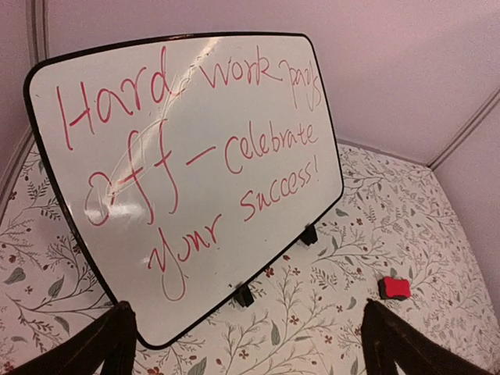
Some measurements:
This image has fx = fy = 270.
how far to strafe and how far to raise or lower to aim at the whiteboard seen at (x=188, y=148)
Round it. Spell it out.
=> left: six centimetres / up: one centimetre
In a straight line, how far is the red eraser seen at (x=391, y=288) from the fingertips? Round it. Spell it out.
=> forty-one centimetres
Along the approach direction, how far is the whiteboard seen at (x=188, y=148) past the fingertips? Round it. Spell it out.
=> nineteen centimetres
